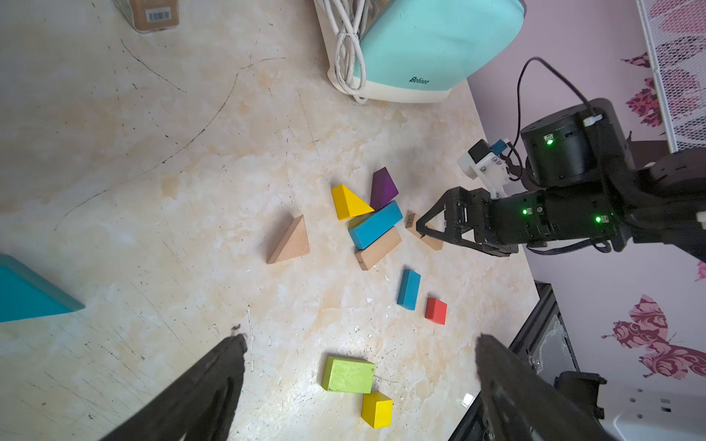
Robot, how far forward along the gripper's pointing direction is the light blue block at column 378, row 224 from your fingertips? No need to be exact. Around 9 inches
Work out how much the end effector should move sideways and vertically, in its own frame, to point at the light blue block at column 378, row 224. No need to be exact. Right by 1 inch; down by 3 inches
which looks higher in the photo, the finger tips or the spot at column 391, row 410 The finger tips
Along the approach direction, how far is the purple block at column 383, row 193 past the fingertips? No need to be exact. Around 10 inches
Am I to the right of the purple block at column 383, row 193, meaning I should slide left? No
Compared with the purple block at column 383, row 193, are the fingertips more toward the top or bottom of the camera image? Bottom
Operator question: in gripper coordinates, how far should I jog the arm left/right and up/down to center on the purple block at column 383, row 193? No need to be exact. Right by 2 inches and down by 2 inches
